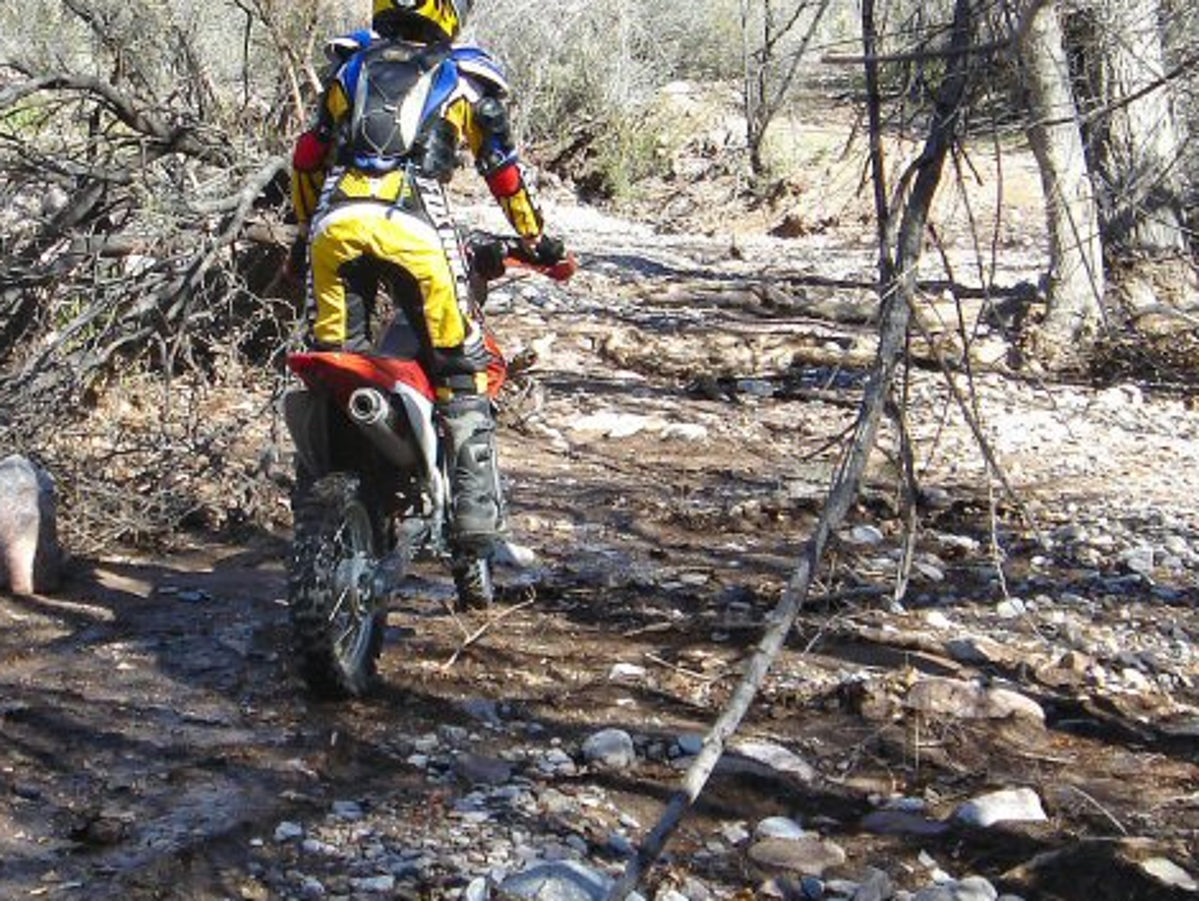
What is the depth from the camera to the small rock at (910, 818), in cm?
497.7
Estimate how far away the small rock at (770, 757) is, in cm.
533.6
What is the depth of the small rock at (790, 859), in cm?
475.0
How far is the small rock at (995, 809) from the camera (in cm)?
496.5
